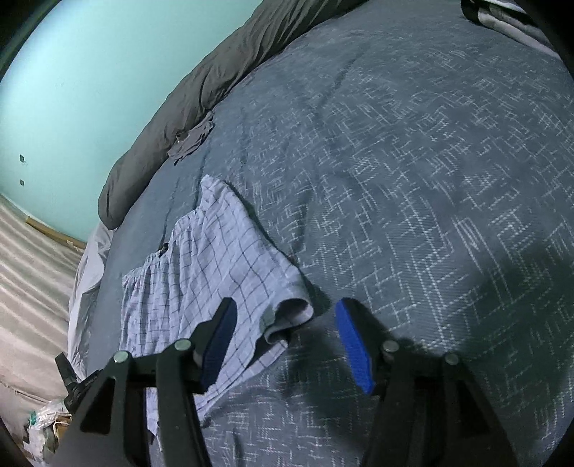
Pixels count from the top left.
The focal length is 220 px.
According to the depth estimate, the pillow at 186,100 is 24 in from the camera.
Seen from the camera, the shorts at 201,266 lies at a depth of 8 in.
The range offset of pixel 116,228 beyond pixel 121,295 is 24 in.
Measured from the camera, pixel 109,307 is 21 in away.
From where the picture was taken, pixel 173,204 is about 16 in away.
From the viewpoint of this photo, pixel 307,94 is 10 in away.
